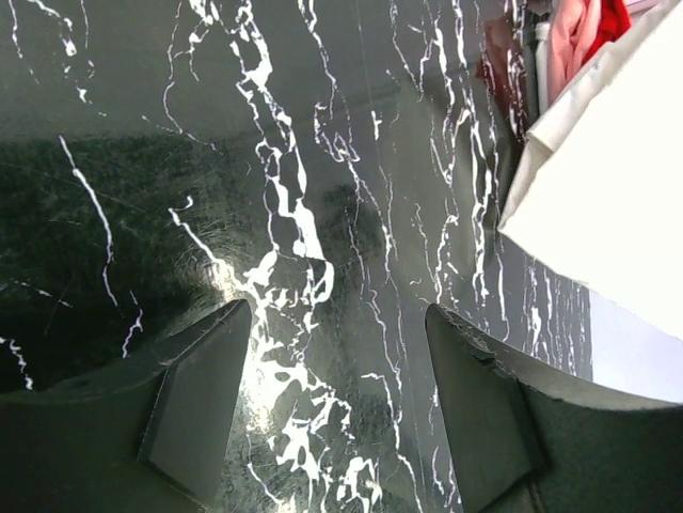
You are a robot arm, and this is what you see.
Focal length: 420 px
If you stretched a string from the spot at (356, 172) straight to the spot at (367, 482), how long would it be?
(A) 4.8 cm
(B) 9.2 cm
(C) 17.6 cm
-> (C) 17.6 cm
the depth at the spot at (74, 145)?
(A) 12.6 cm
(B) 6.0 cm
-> (A) 12.6 cm
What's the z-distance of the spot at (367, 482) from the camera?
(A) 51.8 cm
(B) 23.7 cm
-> (B) 23.7 cm
